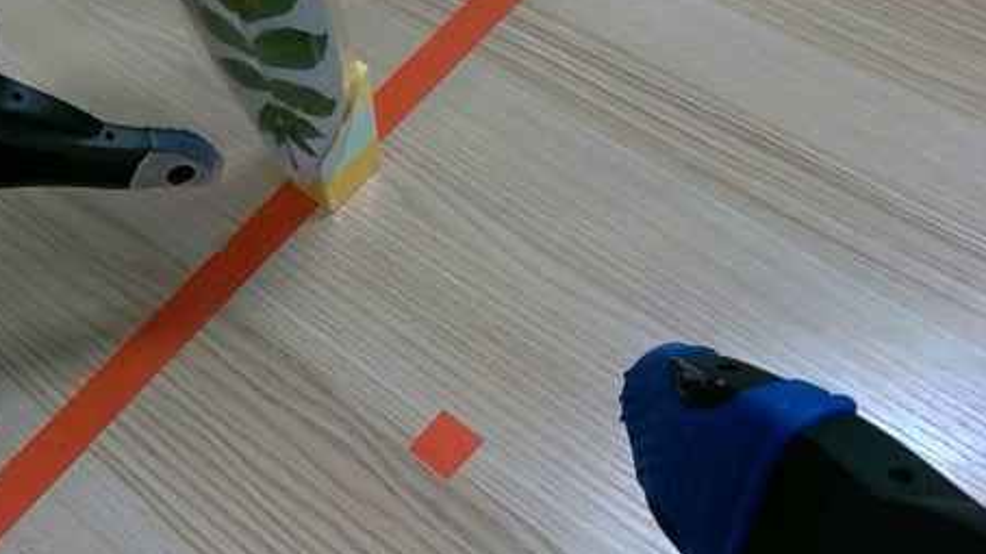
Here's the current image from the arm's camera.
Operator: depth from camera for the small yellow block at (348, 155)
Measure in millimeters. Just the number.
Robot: 340
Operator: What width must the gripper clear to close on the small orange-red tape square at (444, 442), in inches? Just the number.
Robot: 0.8
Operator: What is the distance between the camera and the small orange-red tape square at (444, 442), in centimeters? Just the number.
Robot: 31.8
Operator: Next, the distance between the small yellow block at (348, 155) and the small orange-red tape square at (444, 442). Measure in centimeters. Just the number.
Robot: 12.0
